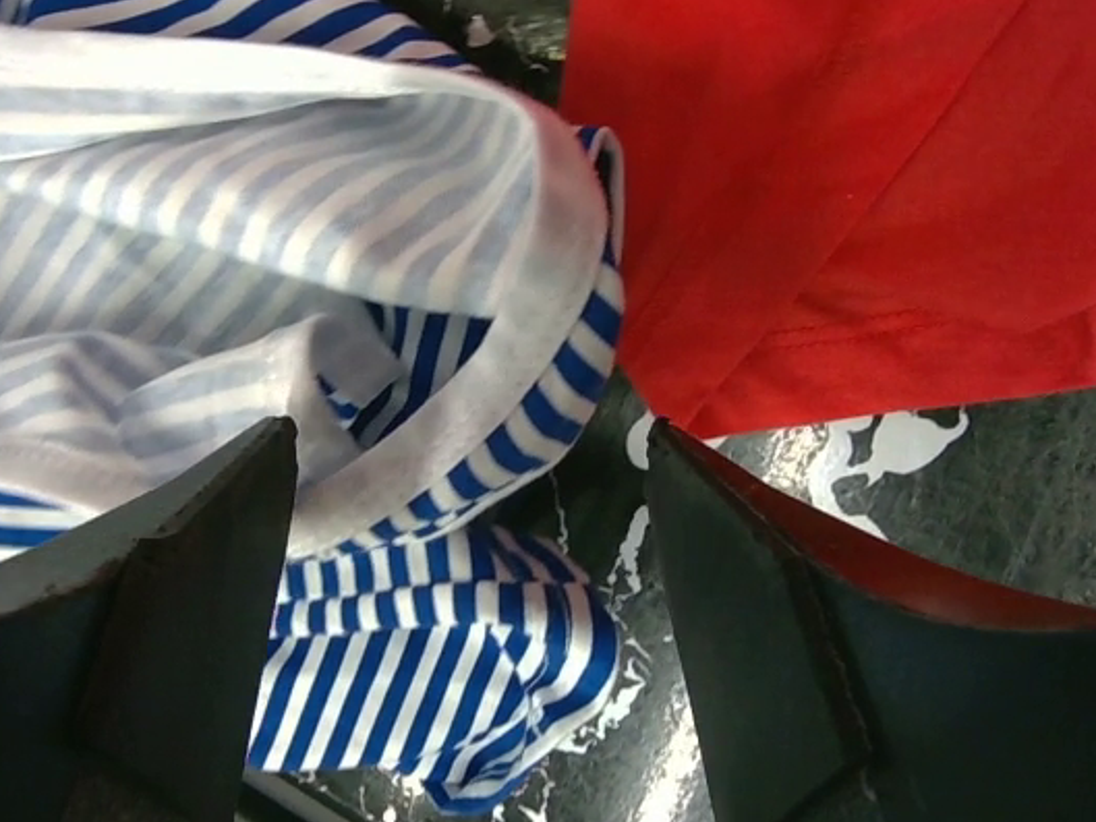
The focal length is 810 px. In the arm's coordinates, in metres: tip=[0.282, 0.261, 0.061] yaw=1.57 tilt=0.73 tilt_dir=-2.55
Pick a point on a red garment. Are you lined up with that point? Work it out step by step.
Red garment: at (860, 106)
Where the gripper would land, going straight down: (464, 445)
Gap right in the image: about 0.059 m
Gap up in the image: about 0.060 m
Image right, in the arm's axes = (cos(yaw), sin(yaw)) = (cos(1.57), sin(1.57)) = (0.001, 1.000)
Image up, in the arm's axes = (-sin(yaw), cos(yaw)) = (-1.000, 0.001)
Move = gap right * image right + gap up * image up = 0.059 * (0.001, 1.000) + 0.060 * (-1.000, 0.001) = (-0.060, 0.059) m
Target = tip + move = (0.282, 0.261) + (-0.060, 0.059) = (0.222, 0.320) m
Distance to move = sqrt((-0.060)^2 + 0.059^2) = 0.084 m
Lined up (within 0.02 m)? 0.084 >= 0.02, so no
